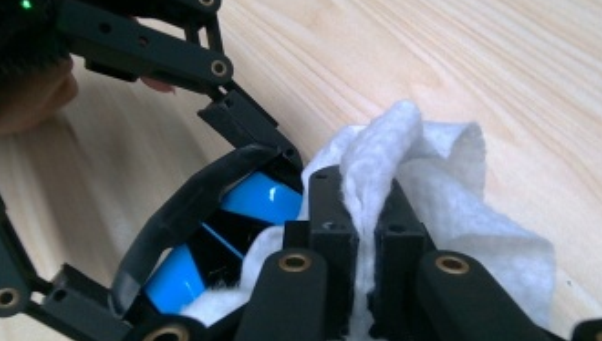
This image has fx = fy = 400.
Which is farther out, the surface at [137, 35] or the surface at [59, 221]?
The surface at [59, 221]

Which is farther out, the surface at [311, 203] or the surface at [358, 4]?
The surface at [358, 4]

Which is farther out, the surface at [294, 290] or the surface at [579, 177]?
The surface at [579, 177]

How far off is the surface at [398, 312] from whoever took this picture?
Approx. 7.7 cm

